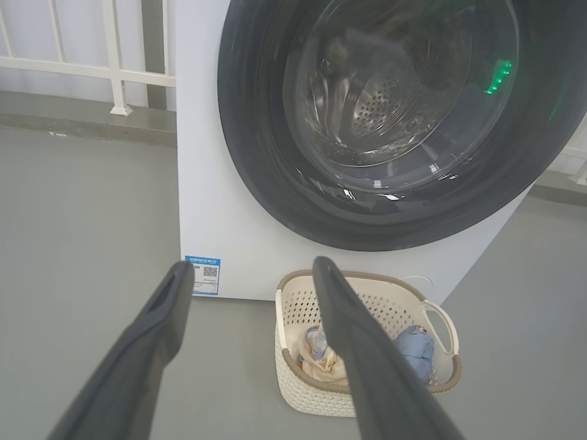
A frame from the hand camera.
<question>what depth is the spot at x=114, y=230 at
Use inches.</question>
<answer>27.7 inches.</answer>
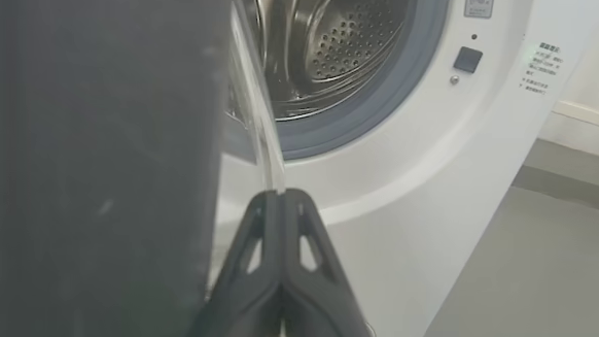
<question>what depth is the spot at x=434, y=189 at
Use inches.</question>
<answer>20.4 inches.</answer>
